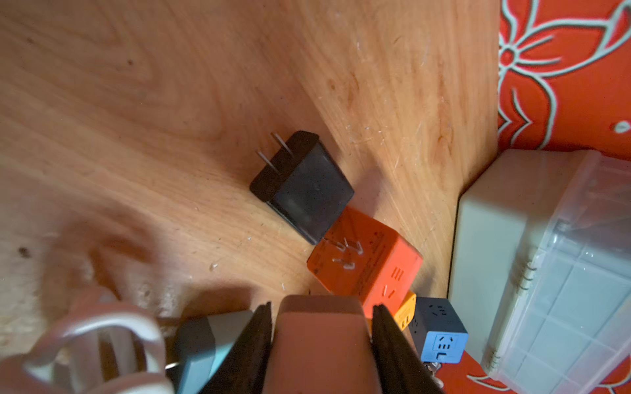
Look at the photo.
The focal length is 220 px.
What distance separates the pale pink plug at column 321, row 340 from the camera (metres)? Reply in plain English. Roughly 0.076m from the viewpoint.
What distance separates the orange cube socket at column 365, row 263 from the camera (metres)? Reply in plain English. Roughly 0.154m from the viewpoint.
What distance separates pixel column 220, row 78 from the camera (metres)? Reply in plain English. Roughly 0.110m from the viewpoint.
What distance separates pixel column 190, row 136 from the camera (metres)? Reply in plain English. Roughly 0.109m from the viewpoint.
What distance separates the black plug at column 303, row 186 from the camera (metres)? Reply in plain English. Roughly 0.129m from the viewpoint.
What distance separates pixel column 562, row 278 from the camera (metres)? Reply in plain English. Roughly 0.275m from the viewpoint.
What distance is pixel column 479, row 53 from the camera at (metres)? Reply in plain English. Roughly 0.268m from the viewpoint.
